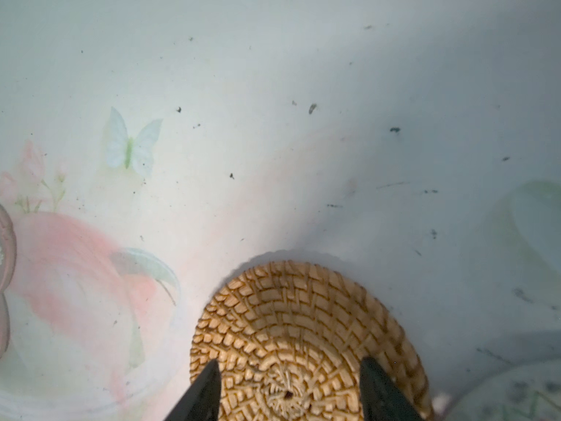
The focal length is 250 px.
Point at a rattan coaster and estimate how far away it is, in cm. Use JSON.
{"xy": [302, 327], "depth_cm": 10.3}
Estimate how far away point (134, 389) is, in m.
0.146
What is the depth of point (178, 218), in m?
0.130
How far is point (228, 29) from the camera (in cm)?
11.6
